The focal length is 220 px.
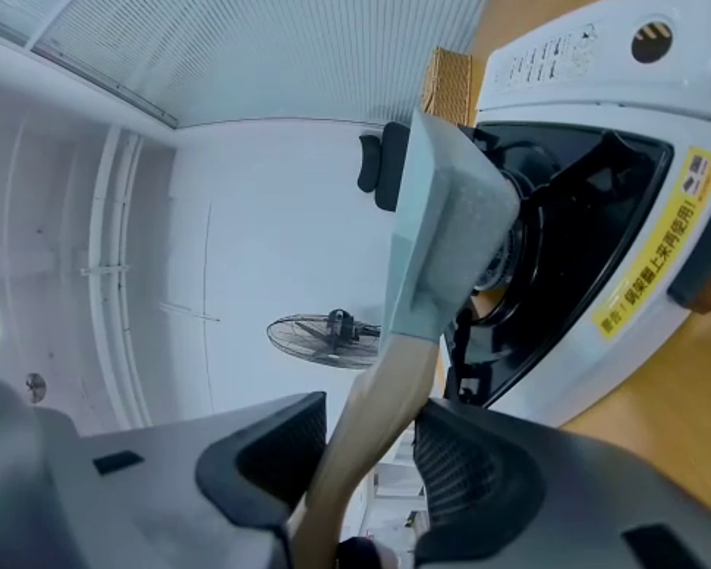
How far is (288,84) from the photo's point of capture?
777 mm

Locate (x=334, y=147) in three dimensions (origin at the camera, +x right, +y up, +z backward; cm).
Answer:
(-14.3, 86.8, -126.7)

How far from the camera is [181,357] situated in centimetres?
165.0

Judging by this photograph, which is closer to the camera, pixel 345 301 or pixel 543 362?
pixel 543 362

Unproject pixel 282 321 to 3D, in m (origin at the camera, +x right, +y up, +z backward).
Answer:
(-0.387, -0.197, -1.140)

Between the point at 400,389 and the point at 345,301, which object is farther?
the point at 345,301

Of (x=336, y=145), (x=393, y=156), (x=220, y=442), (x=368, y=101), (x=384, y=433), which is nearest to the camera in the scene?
(x=220, y=442)

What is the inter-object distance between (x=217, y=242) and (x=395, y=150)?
134.6 centimetres

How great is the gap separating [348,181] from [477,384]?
4.518ft

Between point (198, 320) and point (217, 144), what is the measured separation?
134.8 cm

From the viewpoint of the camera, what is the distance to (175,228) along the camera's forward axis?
4.939 ft

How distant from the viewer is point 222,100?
34.93 inches

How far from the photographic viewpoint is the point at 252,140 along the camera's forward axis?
1.312m

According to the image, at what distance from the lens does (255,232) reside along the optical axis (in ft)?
4.701

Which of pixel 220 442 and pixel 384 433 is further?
pixel 384 433

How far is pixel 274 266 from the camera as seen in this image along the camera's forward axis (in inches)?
57.16

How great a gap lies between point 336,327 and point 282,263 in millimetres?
591

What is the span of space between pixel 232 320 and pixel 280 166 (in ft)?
3.736

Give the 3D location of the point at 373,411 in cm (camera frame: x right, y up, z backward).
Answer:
(0.6, -4.8, -7.7)

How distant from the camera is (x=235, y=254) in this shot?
147.3cm

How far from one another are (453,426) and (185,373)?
2359mm

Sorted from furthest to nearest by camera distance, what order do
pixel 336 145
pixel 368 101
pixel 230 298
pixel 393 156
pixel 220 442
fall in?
pixel 230 298
pixel 336 145
pixel 393 156
pixel 368 101
pixel 220 442

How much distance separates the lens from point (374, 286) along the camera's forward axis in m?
1.404
